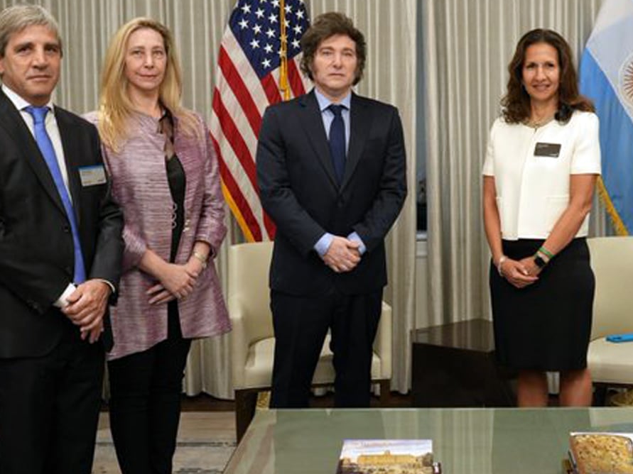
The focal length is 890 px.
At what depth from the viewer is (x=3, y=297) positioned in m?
2.44

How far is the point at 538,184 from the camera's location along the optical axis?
321 cm

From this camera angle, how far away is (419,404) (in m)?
3.95

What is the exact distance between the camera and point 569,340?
10.7 ft

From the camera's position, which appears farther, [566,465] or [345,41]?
[345,41]

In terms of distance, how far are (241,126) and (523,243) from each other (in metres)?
1.81

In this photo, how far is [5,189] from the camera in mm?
2403

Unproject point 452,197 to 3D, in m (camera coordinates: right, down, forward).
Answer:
(0.71, -0.21, 4.59)

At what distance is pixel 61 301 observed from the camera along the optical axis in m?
2.45

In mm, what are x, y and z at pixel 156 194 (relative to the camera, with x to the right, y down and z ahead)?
(-506, -135, 2868)

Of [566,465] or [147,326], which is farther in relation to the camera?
[147,326]

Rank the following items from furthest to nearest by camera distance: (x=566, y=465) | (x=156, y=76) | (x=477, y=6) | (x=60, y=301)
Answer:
1. (x=477, y=6)
2. (x=156, y=76)
3. (x=60, y=301)
4. (x=566, y=465)

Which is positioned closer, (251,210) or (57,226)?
(57,226)

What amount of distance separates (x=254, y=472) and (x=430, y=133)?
2750 millimetres

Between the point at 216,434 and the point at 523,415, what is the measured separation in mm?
2048

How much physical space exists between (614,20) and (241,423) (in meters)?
2.65

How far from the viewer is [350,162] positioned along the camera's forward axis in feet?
10.2

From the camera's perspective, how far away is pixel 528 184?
3.22 m

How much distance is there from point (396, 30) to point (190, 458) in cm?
232

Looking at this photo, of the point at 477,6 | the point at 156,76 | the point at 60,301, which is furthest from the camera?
the point at 477,6

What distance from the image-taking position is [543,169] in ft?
10.5

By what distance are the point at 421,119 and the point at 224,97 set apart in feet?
3.42

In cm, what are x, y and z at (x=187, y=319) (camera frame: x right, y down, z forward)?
(-42, 27, 298)
